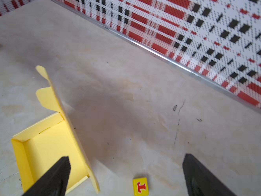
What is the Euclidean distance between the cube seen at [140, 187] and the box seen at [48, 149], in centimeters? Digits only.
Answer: 22.3
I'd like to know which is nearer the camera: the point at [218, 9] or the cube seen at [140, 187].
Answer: cube seen at [140, 187]
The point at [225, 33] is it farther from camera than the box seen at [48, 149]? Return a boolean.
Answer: True
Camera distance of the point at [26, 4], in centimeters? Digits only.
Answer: 53.5
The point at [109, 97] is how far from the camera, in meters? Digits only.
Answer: 0.396
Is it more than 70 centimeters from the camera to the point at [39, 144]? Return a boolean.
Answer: False
